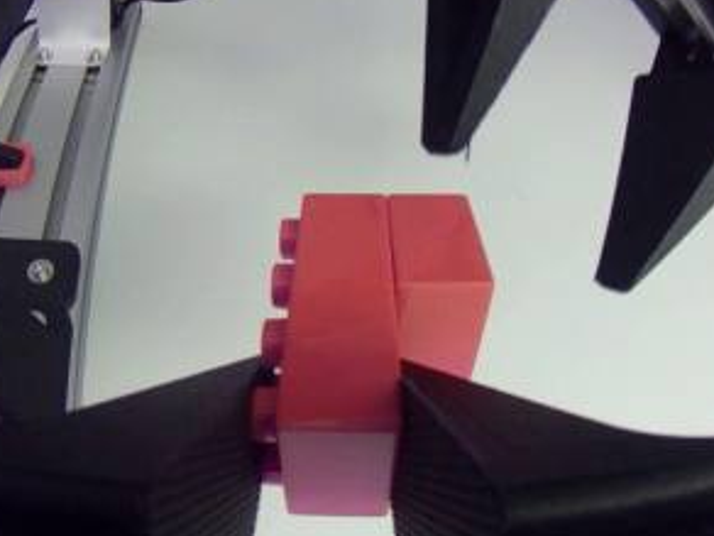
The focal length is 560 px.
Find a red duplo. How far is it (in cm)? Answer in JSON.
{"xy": [404, 299], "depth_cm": 12.3}
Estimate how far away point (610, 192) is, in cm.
47.2
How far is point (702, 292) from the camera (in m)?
0.424
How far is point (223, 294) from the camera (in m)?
0.322
